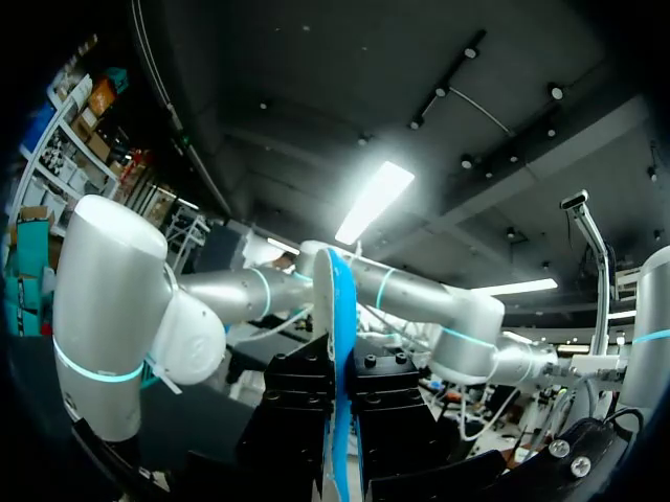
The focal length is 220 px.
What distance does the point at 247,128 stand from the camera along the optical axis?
2763 millimetres

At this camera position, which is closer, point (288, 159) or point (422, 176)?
point (422, 176)

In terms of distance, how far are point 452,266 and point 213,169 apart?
5474 millimetres

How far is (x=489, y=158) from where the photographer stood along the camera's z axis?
1.895m

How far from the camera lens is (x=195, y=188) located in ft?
13.333

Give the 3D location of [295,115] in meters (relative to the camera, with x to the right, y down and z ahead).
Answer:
(-0.575, -1.802, 2.356)

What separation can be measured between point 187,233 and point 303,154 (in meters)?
2.803

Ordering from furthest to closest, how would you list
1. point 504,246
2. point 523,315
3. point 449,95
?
1. point 523,315
2. point 504,246
3. point 449,95

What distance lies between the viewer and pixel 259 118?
8.283 feet

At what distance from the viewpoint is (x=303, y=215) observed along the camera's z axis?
16.183 ft

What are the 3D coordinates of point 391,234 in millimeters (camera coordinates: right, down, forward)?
(1012, -459, 4413)

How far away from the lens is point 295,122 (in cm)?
247.6

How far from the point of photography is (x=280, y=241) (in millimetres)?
5495

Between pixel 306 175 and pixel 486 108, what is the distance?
2.875m

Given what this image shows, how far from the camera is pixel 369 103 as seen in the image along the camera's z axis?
6.219 feet

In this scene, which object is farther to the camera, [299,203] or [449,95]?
[299,203]

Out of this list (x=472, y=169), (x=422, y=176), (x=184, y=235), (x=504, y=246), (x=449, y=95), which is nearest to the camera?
(x=449, y=95)

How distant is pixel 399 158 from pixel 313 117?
1.188m

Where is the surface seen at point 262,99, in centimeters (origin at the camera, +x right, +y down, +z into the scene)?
(-101.4, -202.8, 218.7)

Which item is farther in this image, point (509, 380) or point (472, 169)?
point (472, 169)

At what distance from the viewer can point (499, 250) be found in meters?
3.174

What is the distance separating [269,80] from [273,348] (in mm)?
2823

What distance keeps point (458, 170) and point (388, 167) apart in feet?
3.988
